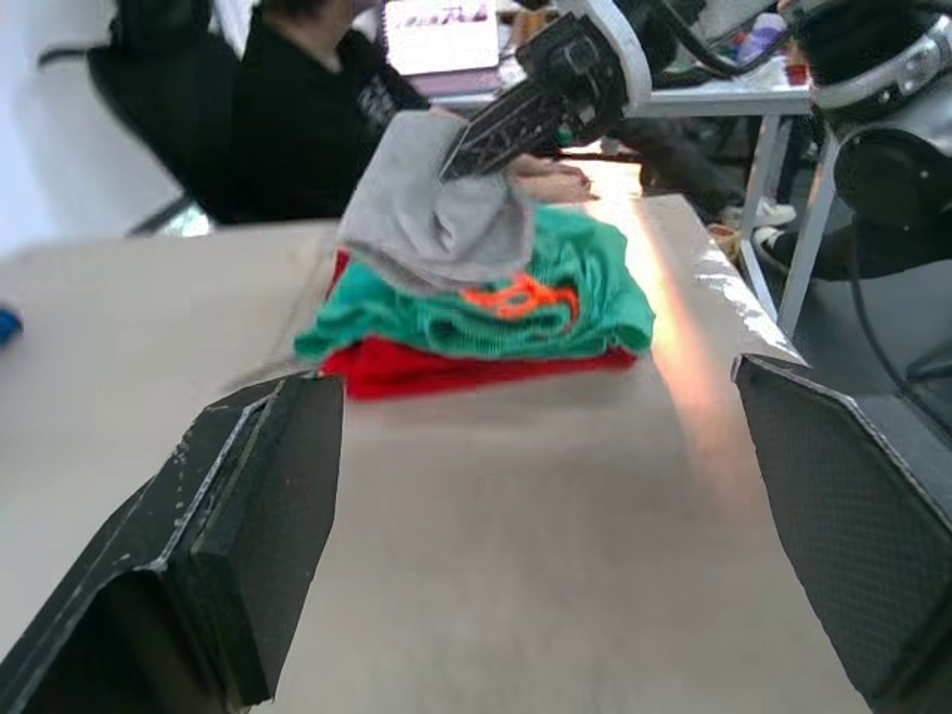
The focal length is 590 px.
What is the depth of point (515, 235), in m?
0.305
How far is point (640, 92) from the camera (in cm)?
26.9
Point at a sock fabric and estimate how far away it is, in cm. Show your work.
Pixel: (378, 368)
Edges: (322, 368), (622, 368)
Size in the image = 622 - 322 = 300 px
Physical size: about 21.2 cm
Depth = focal length * physical size / size in the image = 590 * 21.2 / 300 = 41.7 cm
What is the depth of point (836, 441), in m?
0.073
